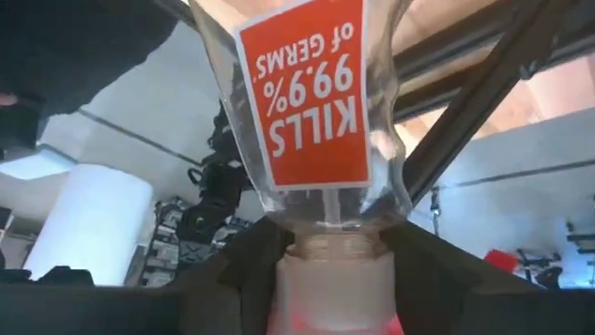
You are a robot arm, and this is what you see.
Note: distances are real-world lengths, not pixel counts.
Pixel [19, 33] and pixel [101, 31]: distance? about 3.6 inches
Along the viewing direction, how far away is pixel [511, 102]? about 11.8 inches
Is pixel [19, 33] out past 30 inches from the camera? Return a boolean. false
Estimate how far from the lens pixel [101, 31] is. about 12.3 inches
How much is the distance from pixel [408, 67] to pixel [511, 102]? about 4.6 inches
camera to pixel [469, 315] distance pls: about 2.2 inches
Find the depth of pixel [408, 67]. about 11.1 inches
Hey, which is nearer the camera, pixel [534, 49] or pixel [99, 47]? pixel [534, 49]
